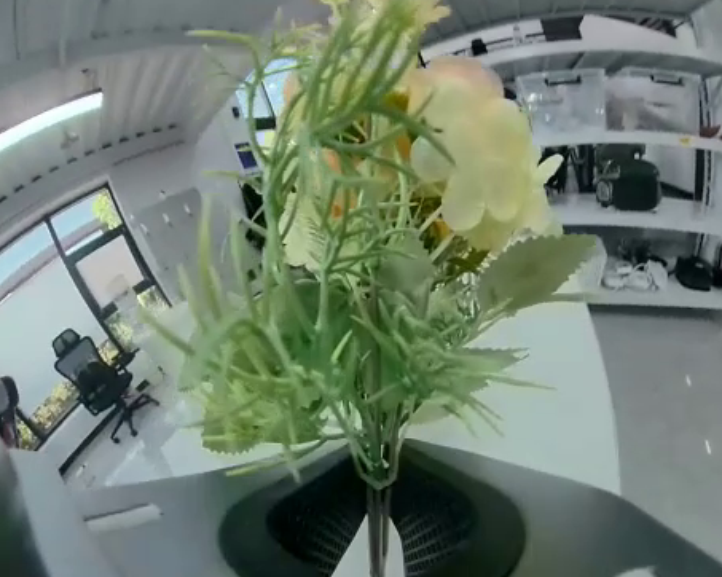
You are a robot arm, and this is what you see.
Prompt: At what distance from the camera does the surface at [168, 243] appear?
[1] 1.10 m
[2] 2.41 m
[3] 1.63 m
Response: 2

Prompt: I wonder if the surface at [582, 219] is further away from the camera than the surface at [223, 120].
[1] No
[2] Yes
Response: 1

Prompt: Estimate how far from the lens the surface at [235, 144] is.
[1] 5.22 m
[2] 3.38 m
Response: 2

